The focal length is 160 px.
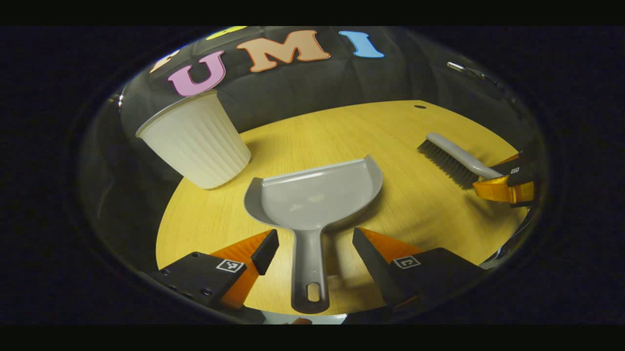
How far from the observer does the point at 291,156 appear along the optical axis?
34.5 cm

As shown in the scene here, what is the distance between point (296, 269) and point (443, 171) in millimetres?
282

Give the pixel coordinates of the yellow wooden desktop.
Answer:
(317, 131)

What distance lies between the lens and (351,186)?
8.68 inches

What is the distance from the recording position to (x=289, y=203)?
0.227 metres

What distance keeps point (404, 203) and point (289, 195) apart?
17.1 cm

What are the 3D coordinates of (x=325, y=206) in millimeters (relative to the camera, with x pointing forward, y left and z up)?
(207, -18, -46)

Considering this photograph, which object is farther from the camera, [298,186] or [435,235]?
[298,186]

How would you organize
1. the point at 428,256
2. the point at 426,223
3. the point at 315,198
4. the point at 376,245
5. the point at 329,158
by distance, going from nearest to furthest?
1. the point at 428,256
2. the point at 376,245
3. the point at 426,223
4. the point at 315,198
5. the point at 329,158

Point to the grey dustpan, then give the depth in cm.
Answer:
(317, 195), 22.6 cm

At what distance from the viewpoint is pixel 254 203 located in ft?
0.721

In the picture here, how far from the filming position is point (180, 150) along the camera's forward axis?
19.8cm

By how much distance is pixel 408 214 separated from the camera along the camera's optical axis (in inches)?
6.49

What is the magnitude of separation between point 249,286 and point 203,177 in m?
0.287

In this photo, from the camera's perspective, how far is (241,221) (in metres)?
0.220

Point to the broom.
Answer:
(451, 158)

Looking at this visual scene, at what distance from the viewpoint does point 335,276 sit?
132mm

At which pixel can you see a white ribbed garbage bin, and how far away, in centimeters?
(195,141), 21.0 centimeters

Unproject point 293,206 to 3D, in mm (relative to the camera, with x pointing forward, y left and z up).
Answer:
(219, 28, -50)

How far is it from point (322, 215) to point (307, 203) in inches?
1.32

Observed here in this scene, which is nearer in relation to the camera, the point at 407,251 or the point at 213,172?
the point at 407,251
